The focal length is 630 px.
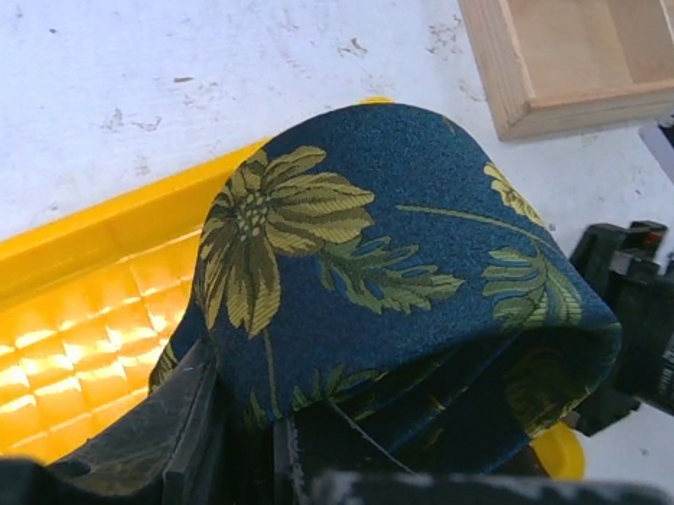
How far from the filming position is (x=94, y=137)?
0.410 meters

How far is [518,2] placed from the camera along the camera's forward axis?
485 mm

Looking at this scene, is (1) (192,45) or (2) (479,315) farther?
(1) (192,45)

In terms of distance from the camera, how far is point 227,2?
452 mm

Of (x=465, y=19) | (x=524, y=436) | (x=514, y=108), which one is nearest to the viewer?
(x=524, y=436)

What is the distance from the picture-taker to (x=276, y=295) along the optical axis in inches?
3.93

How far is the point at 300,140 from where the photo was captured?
0.379ft

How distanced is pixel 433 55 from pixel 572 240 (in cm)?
16.4

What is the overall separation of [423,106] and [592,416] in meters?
0.245

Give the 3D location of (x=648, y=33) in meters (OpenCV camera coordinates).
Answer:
(0.214, -0.151, 0.460)

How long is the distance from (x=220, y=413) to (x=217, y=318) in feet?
0.057

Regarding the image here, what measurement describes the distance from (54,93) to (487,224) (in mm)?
393

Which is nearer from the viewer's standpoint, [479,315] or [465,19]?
[479,315]

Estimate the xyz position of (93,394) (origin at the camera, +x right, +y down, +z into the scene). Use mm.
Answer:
(-149, 87, 366)

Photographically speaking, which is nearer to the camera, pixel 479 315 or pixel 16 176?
pixel 479 315

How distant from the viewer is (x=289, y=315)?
0.097 metres

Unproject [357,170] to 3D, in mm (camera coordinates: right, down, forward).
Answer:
(3, -14, 108)

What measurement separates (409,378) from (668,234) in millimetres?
203

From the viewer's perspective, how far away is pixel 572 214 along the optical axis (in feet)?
1.480

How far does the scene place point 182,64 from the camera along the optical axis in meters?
0.434

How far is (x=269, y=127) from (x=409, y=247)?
349 mm

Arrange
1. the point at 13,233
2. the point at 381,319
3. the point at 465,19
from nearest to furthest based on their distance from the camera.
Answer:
the point at 381,319 < the point at 13,233 < the point at 465,19

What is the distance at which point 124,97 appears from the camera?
0.421 metres
